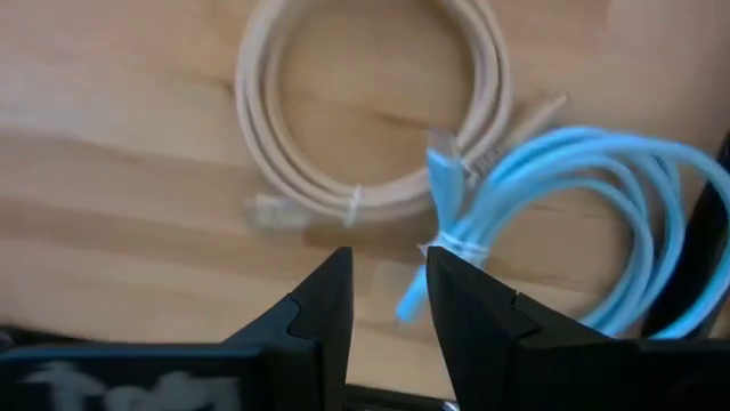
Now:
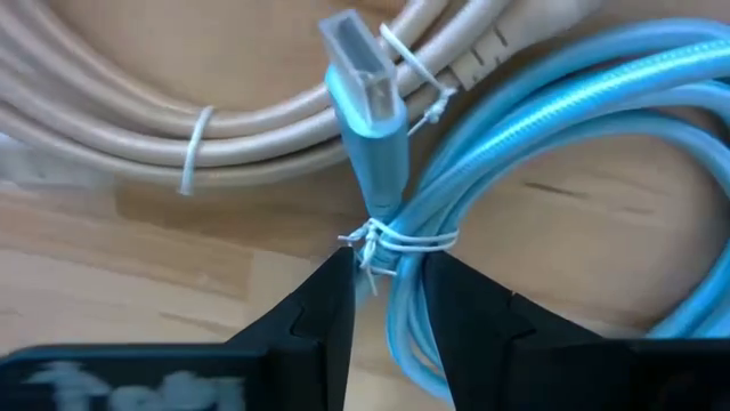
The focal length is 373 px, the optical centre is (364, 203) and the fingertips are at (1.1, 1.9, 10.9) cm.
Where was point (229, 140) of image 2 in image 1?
[372, 196]
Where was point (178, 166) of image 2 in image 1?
[345, 210]
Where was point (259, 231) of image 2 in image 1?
[382, 250]
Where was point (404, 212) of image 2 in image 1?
[460, 224]
